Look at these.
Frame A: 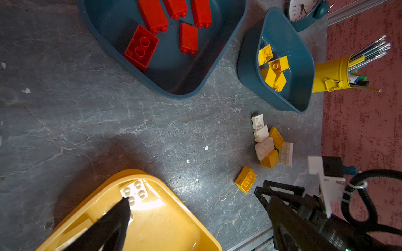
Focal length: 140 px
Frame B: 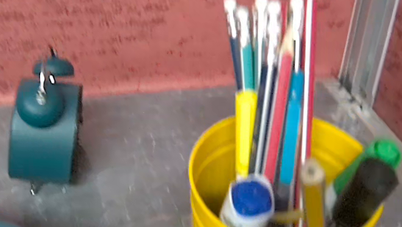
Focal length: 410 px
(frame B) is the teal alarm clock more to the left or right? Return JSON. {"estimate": "left"}
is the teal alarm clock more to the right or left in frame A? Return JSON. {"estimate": "right"}
